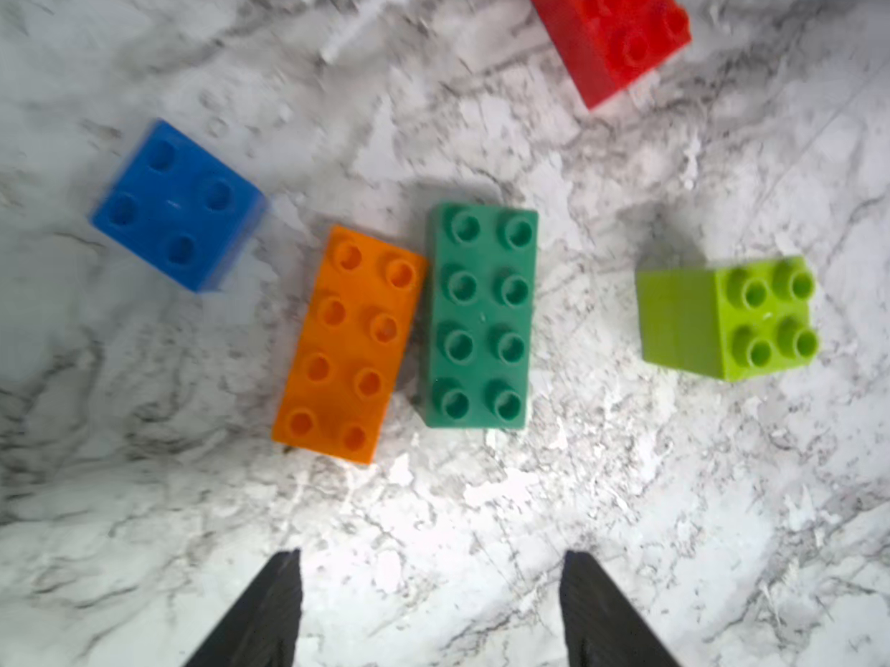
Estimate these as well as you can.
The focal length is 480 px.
Turn the picture upside down. Is the blue brick seen at <181, 209> now to the right or left of the orange brick seen at <358, 319>? Return JSON.
Answer: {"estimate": "right"}
Assuming the lens faces south, is the lime brick seen at <721, 319> west or east of the blue brick seen at <181, 209>? Return JSON.
Answer: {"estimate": "west"}
If the orange brick seen at <358, 319> tows the lime brick seen at <721, 319> behind it, which way is the pair heading in the image, left or right? Return JSON.
Answer: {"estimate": "left"}
Looking from the bottom of the picture upward, is the orange brick seen at <358, 319> seen earlier than the blue brick seen at <181, 209>? Return JSON.
Answer: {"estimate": "yes"}
